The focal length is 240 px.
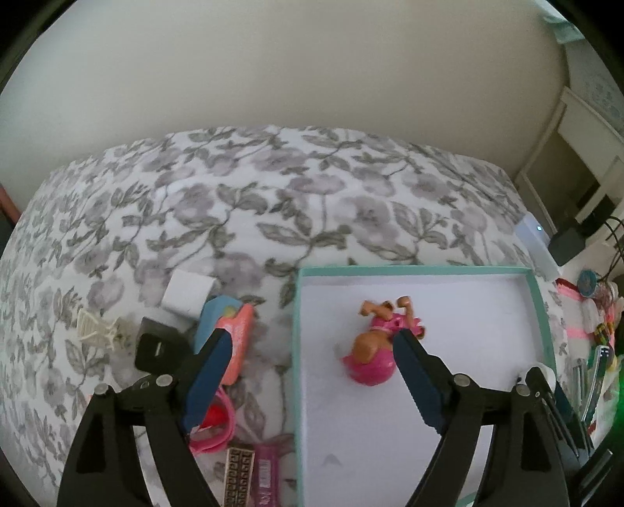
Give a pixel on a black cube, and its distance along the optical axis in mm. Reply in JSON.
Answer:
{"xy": [156, 349], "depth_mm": 140}

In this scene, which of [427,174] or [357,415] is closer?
[357,415]

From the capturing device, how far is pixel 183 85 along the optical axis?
30.8 centimetres

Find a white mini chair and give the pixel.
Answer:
(96,330)

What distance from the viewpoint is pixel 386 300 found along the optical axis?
0.22m

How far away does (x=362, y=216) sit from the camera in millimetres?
264

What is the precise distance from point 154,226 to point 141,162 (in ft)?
0.63

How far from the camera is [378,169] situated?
0.31 m

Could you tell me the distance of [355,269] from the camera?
0.20 metres

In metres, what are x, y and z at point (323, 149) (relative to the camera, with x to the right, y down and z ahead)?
(0.018, -0.179, 0.330)

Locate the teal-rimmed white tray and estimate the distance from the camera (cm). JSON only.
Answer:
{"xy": [297, 351], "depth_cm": 17.0}

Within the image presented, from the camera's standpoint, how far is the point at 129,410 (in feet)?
0.17

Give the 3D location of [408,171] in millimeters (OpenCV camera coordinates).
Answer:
(146, -145, 317)

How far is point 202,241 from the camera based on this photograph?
0.794 feet

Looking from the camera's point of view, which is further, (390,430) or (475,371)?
(475,371)

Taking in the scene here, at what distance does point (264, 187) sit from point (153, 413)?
27.4cm

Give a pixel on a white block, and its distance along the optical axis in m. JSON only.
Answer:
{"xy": [186, 293], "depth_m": 0.188}

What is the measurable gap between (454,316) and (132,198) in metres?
0.45

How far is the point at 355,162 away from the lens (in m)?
0.32

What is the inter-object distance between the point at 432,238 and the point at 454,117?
0.30m

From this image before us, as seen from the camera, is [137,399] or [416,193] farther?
[416,193]
